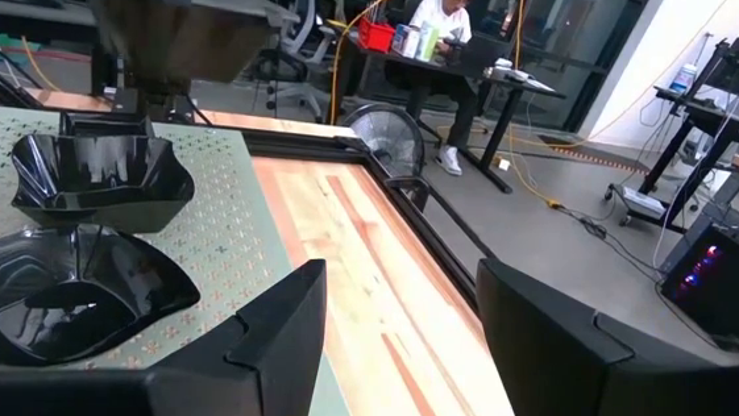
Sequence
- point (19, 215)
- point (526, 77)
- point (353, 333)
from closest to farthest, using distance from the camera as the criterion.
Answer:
1. point (19, 215)
2. point (353, 333)
3. point (526, 77)

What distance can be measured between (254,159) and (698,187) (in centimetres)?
376.4

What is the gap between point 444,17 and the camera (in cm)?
273.3

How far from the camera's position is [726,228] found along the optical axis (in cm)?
241.8

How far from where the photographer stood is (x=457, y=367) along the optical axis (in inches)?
17.66

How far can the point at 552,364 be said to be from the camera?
0.235 feet

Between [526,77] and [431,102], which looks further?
[431,102]

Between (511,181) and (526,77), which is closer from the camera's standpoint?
(526,77)

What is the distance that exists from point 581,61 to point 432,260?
5.630 metres

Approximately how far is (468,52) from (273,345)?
300.4cm

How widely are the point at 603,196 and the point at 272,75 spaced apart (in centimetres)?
312.8

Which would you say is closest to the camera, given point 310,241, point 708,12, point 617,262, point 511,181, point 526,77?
point 310,241

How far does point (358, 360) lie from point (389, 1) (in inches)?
118.31

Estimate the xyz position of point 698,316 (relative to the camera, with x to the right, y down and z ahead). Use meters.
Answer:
(1.895, 0.626, 2.446)

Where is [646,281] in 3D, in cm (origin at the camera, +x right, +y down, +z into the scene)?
(176.6, 46.7, 271.6)

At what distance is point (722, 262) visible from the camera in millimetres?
2381

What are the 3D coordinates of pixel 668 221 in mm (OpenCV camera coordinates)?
(2315, 107, 3284)

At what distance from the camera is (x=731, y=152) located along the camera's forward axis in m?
3.128

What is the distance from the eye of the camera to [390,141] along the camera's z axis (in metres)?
2.372

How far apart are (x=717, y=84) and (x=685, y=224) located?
1.058 meters

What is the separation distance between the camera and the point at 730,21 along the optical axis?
15.567 ft

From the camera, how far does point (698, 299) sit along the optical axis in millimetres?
2460

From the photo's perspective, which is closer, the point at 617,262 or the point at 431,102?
the point at 617,262
